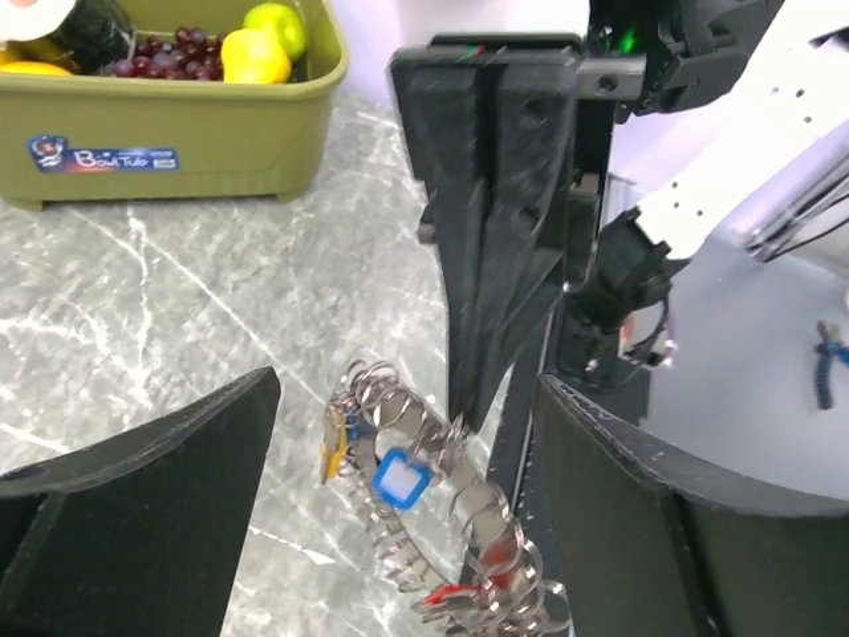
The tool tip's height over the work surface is 33 centimetres.
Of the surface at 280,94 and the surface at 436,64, the surface at 436,64 is higher.
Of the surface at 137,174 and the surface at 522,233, the surface at 522,233 is higher.
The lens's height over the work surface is 46 centimetres.
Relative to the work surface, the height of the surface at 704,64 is 36 centimetres.
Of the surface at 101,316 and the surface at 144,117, the surface at 101,316 is lower.
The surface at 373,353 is 0 centimetres above the work surface.
